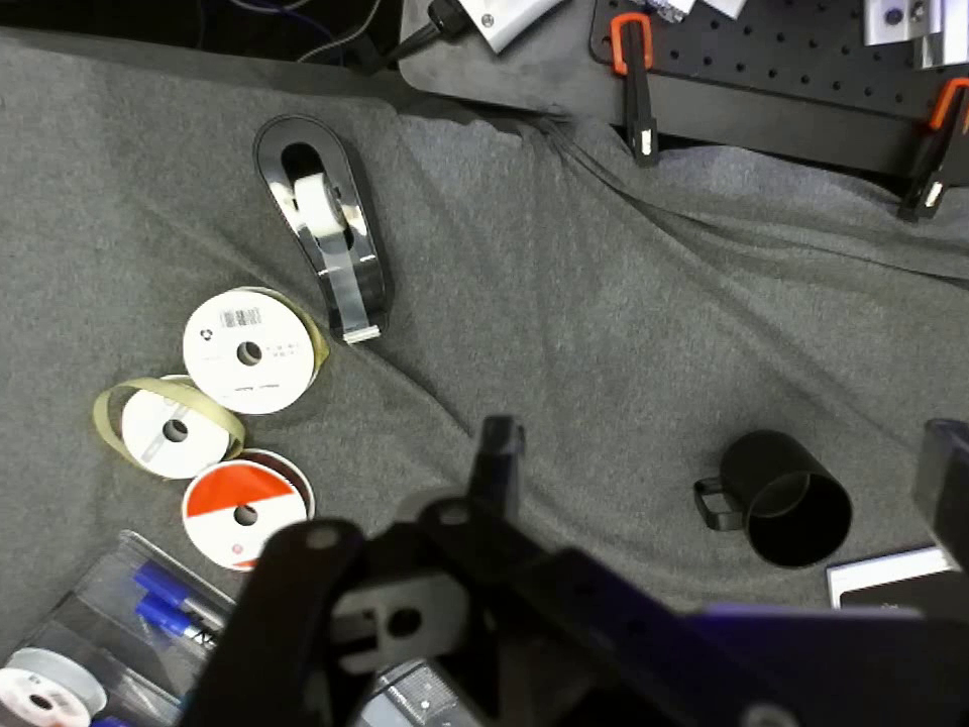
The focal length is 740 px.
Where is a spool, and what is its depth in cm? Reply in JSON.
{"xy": [47, 689], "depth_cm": 58.9}
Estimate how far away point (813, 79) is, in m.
0.556
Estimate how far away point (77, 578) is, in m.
0.657
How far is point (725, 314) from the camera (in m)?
0.618
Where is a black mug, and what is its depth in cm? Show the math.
Pixel: (765, 475)
Endpoints: (722, 457), (832, 553)
Size in pixels = sqrt((832 - 722)^2 + (553 - 457)^2) = 146 px
Physical size: about 11.8 cm
Distance = focal length * physical size / size in pixels = 740 * 11.8 / 146 = 59.8 cm
